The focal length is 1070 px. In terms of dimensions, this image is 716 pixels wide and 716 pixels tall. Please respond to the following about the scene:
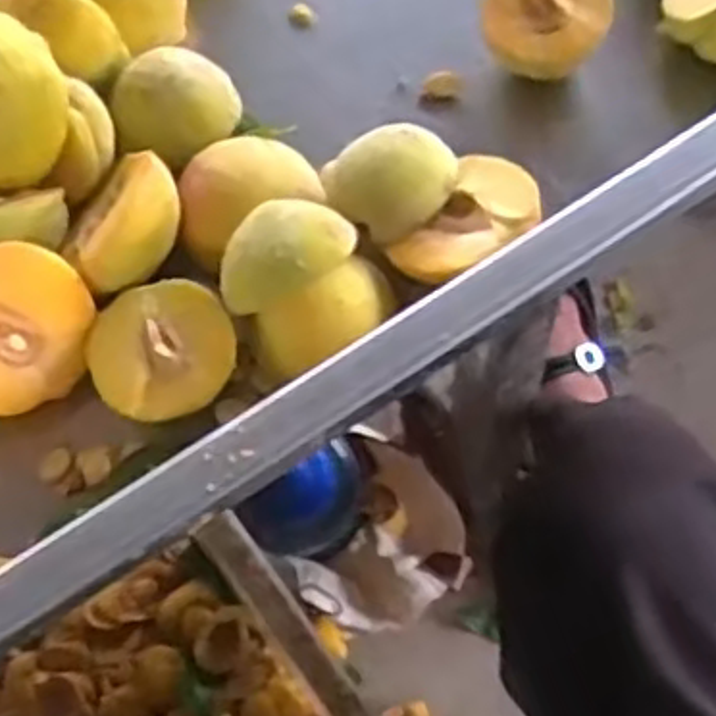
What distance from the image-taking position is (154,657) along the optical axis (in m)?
0.608

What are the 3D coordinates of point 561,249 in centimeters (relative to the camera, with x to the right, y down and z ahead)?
(7.5, -4.0, 39.9)

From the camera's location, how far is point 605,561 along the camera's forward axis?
375 mm

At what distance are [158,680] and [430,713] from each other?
0.777 ft

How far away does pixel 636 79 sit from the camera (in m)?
0.506

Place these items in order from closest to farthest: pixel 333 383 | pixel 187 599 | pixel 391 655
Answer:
pixel 333 383
pixel 187 599
pixel 391 655

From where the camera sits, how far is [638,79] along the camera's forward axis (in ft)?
1.659

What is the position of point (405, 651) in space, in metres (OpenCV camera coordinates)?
(0.034, 0.213, 0.768)

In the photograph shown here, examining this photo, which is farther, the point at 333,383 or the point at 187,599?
the point at 187,599

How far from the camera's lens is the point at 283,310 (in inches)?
16.25

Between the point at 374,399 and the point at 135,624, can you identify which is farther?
the point at 135,624

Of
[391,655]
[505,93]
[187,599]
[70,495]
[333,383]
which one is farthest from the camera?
[391,655]

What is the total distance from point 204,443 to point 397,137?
0.489 ft

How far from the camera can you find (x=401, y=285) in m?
0.440

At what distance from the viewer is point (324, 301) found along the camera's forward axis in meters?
0.411

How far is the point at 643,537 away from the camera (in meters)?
0.376

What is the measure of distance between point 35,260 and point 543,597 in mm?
234

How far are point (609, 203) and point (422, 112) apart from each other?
12.2cm

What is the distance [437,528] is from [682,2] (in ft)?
1.324

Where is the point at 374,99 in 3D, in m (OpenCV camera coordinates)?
(0.007, -0.117, 0.496)

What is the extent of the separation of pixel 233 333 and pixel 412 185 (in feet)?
0.303

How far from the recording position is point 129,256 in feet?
1.403

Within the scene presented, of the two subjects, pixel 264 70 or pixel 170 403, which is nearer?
pixel 170 403
